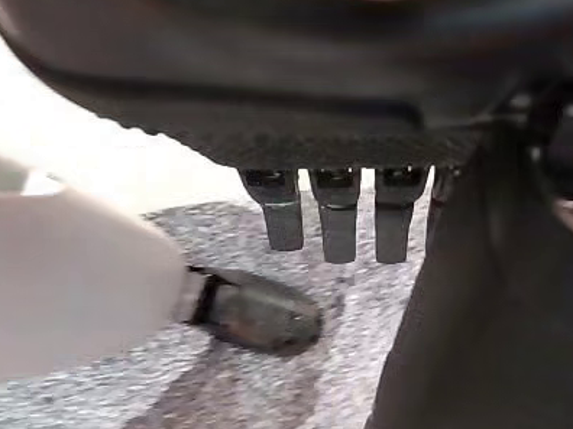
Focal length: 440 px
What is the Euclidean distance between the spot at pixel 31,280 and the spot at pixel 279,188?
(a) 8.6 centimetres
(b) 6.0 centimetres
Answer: (a) 8.6 centimetres
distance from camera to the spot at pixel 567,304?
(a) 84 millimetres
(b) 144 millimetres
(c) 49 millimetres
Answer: (c) 49 millimetres
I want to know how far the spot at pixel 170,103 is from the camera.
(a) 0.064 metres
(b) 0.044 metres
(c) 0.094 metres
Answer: (a) 0.064 metres
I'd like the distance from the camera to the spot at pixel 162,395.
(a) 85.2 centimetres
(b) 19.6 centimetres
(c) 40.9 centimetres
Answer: (c) 40.9 centimetres
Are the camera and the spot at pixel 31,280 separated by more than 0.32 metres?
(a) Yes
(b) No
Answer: (b) No
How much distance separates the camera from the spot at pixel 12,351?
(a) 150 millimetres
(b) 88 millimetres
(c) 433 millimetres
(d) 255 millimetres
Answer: (a) 150 millimetres
